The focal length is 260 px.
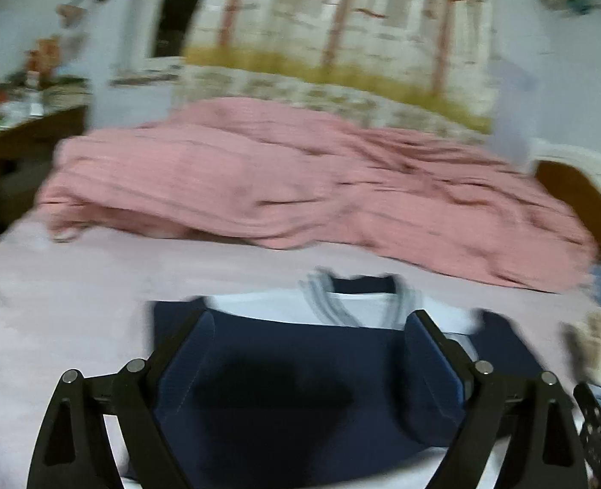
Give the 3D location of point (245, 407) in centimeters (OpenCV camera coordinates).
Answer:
(-5.5, 16.0, 21.9)

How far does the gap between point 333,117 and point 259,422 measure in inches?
27.08

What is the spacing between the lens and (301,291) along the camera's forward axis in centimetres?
38.7

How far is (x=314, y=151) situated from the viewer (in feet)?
1.814

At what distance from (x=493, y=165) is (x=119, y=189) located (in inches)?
36.93

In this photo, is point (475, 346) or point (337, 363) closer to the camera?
point (337, 363)

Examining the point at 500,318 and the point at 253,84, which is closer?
the point at 500,318

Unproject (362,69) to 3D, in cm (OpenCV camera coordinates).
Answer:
(22.7, -64.9, 79.9)

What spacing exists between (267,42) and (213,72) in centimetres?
22.8

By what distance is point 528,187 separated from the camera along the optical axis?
23.74 inches

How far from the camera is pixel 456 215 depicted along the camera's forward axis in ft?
1.621

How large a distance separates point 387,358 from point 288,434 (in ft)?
0.524

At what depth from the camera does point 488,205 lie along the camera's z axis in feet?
1.649

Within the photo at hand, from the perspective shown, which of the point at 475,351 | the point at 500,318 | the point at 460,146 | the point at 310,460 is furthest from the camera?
the point at 460,146

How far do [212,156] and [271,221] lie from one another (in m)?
0.154

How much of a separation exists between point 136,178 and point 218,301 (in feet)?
0.762

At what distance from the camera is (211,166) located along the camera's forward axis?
398 millimetres

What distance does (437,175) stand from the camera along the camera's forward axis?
2.055 feet

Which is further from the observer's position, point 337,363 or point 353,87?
point 353,87

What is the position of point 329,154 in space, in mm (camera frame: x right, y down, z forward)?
(65, -202, 564)

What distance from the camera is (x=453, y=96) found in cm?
84.1

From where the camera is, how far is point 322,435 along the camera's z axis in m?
0.206

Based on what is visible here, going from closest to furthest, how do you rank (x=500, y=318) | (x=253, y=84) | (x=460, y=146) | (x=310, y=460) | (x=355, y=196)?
(x=310, y=460) → (x=500, y=318) → (x=355, y=196) → (x=460, y=146) → (x=253, y=84)
